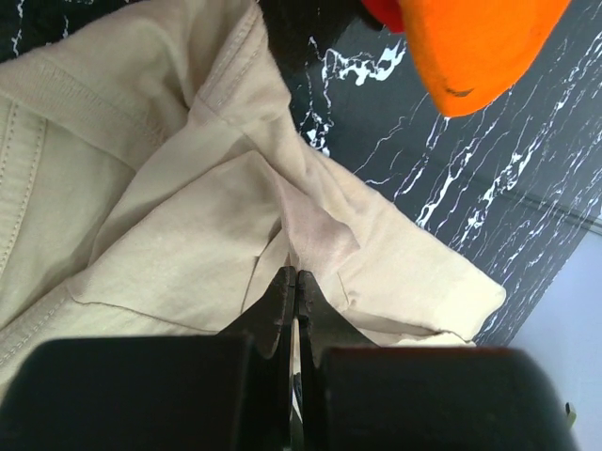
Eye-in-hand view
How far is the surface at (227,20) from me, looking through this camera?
Approximately 0.142 meters
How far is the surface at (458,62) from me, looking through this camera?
Approximately 0.137 meters
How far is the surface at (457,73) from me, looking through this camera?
Approximately 0.143 meters
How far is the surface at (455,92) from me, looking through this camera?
Approximately 0.153 meters
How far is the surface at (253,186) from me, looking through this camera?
Approximately 0.178 meters
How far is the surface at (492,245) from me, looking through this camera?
Approximately 0.482 meters
